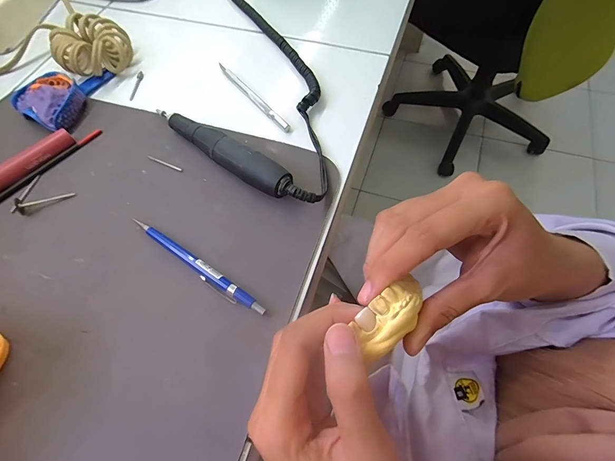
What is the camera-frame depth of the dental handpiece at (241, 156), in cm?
29.1
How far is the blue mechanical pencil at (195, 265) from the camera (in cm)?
25.5
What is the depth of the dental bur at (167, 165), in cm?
30.9
